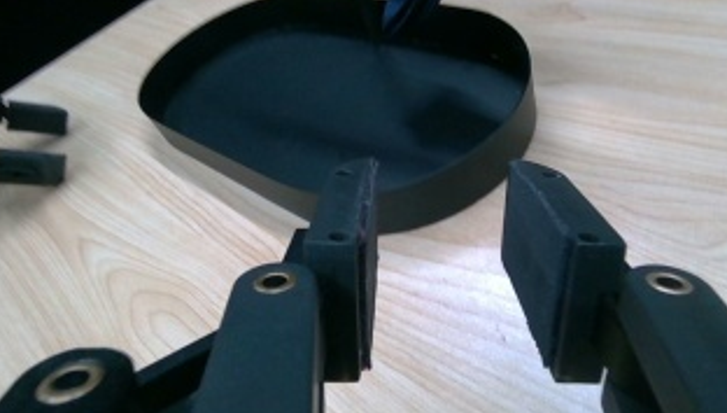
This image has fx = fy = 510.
the surface at (383, 136) distance to camera (centimeters): 28.6
the surface at (101, 136) distance from viewpoint (centimeters): 40.6
the surface at (600, 173) depth (from camera) (centimeters): 22.0
